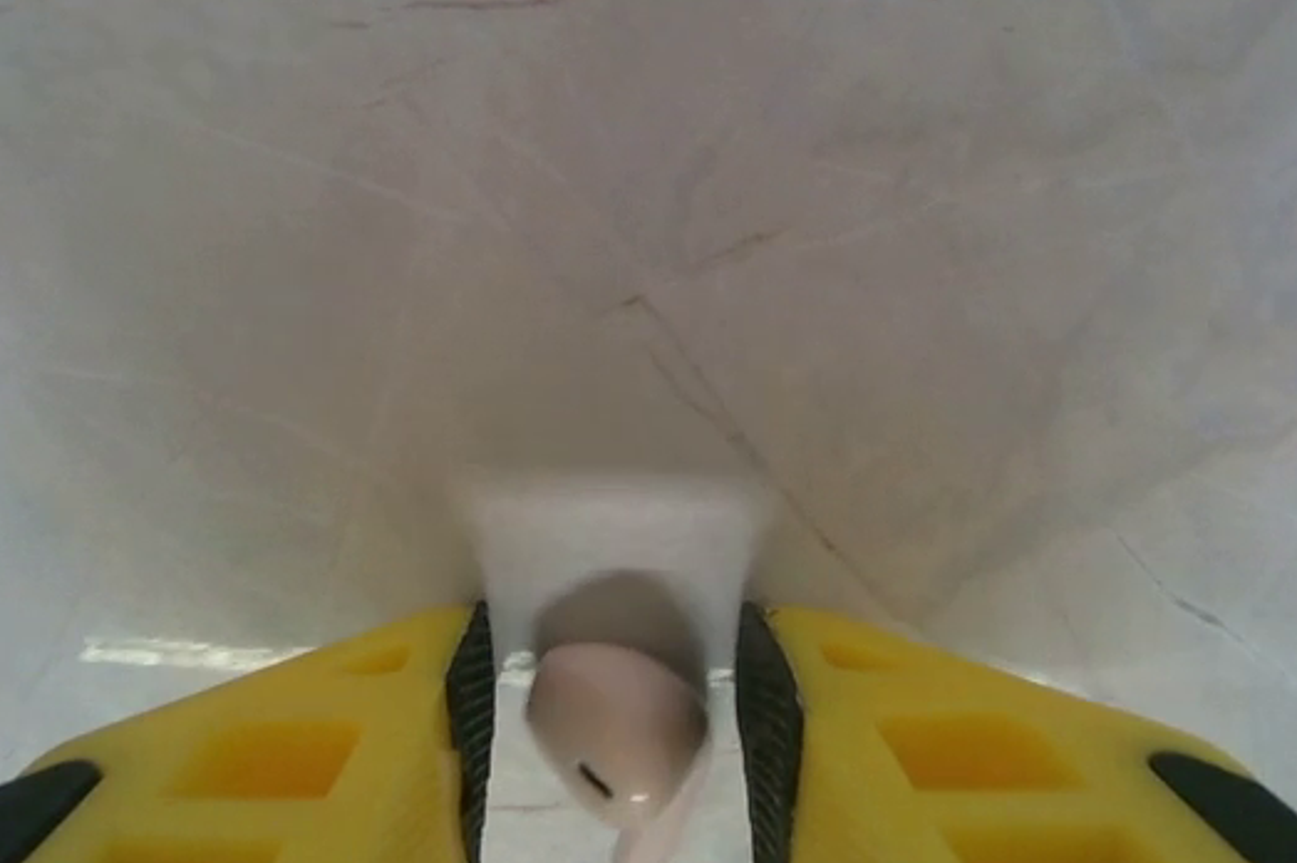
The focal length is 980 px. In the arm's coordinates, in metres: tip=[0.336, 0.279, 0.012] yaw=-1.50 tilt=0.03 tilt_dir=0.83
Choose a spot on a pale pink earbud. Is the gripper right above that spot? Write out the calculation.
Pale pink earbud: pixel (616, 712)
Where the gripper would land: (613, 656)
Error right in the image ≈ 0.000 m
Error up in the image ≈ -0.001 m
Image right, in the arm's axes = (cos(yaw), sin(yaw)) = (cos(-1.50), sin(-1.50)) = (0.071, -0.997)
Image up, in the arm's axes = (-sin(yaw), cos(yaw)) = (0.997, 0.071)
Move = error right × image right + error up × image up = 0.000 × (0.071, -0.997) + (-0.001) × (0.997, 0.071) = (-0.001, 0.000) m
Target = tip + move = (0.336, 0.279) + (-0.001, 0.000) = (0.335, 0.279) m
Length of the move = √((-0.001)² + 0.000²) = 0.001 m
Lined up (within 0.02 m)? 0.001 < 0.02, so yes
